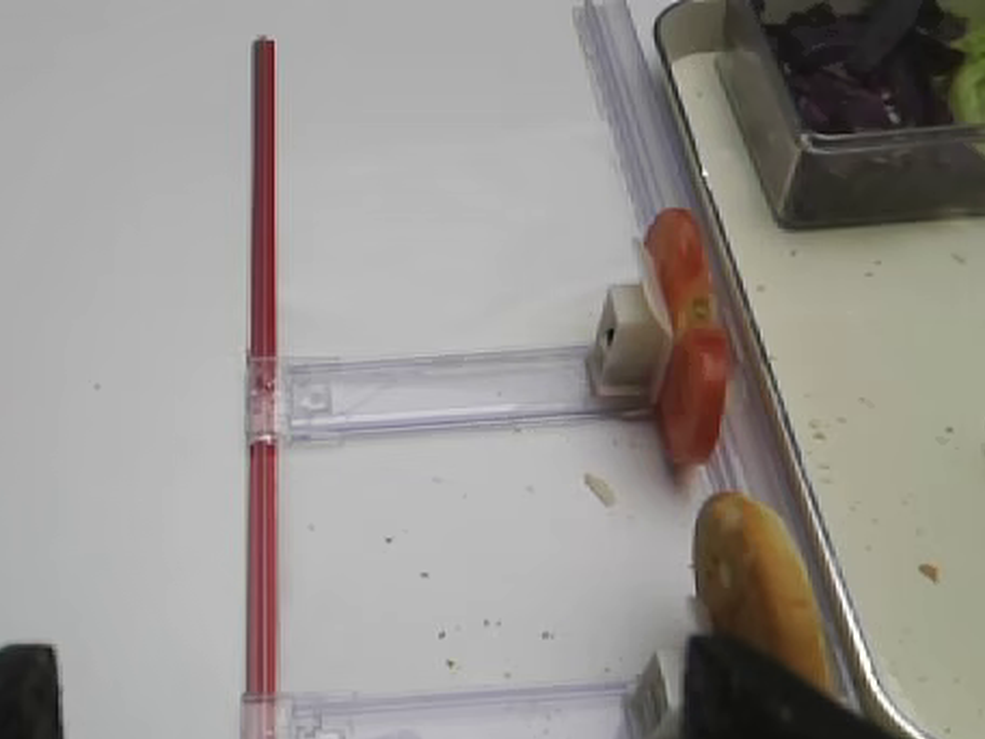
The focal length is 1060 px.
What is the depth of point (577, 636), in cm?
35.0
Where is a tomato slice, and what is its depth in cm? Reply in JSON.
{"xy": [692, 400], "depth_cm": 34.7}
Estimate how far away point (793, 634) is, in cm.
25.6
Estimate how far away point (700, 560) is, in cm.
30.6
